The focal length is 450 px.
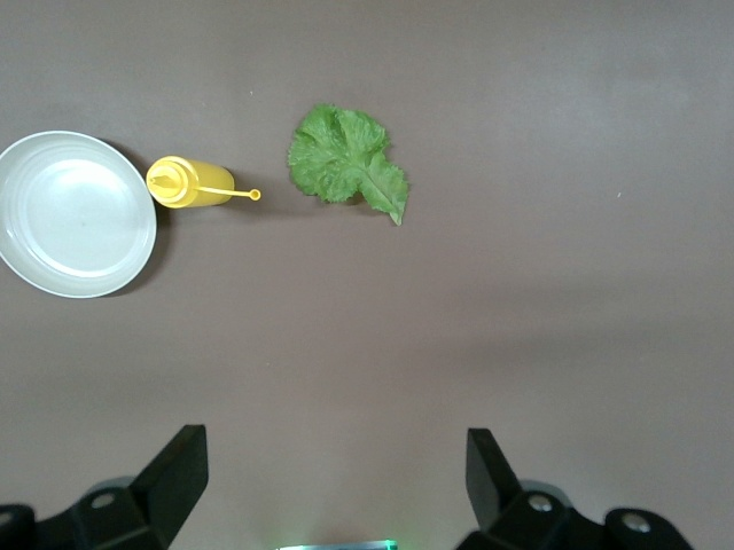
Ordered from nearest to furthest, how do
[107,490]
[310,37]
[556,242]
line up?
1. [107,490]
2. [310,37]
3. [556,242]

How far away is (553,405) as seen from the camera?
2.050 feet

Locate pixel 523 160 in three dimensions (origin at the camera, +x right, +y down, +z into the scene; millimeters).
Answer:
(194, -146, 557)

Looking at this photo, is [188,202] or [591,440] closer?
[188,202]

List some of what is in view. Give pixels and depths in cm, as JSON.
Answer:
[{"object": "ruffled green lettuce leaf", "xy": [345, 162], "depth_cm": 53.5}]

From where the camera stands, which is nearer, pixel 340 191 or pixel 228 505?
pixel 340 191

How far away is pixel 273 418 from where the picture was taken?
612mm

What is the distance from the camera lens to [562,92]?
0.54m

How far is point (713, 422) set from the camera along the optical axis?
25.23 inches

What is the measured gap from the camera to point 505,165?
55.7 cm

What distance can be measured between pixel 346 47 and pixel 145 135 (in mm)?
265

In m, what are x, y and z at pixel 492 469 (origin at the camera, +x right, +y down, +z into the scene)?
(0.033, 0.052, 0.120)

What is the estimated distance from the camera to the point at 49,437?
60.4 cm

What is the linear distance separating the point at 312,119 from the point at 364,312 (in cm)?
24.9

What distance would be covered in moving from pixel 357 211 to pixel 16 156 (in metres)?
0.40

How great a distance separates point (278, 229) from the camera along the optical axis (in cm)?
56.2

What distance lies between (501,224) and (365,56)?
0.27 meters

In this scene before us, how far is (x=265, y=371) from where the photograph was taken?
59.8cm
